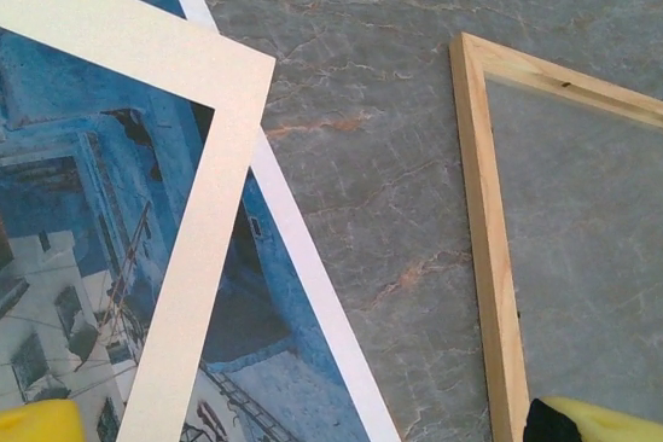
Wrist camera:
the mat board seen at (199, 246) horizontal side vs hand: left
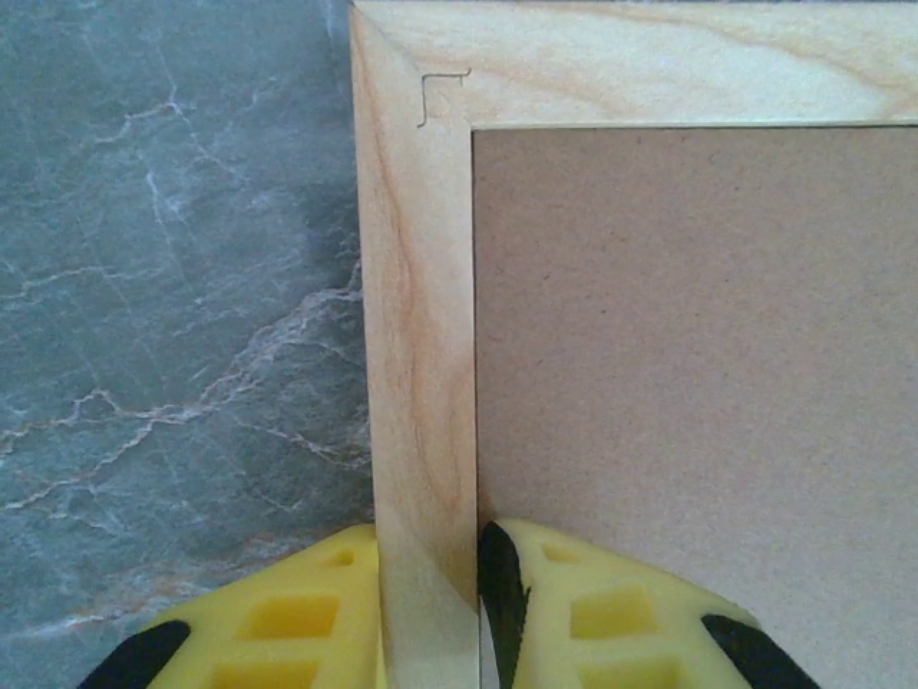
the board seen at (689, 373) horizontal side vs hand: right
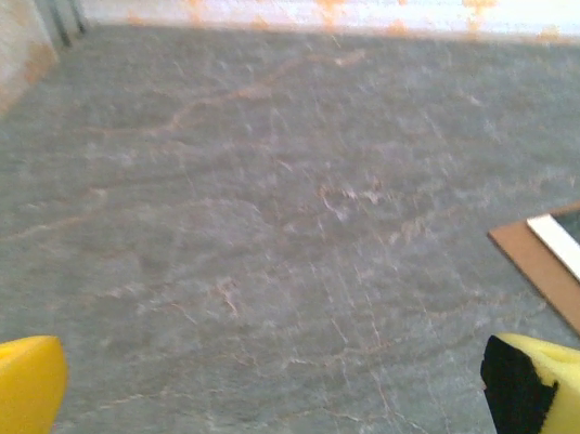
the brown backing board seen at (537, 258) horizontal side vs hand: right
